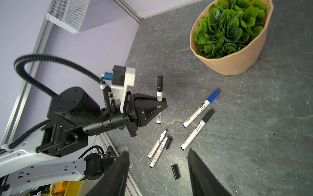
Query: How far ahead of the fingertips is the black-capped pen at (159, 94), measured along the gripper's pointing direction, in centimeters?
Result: Roughly 17cm.
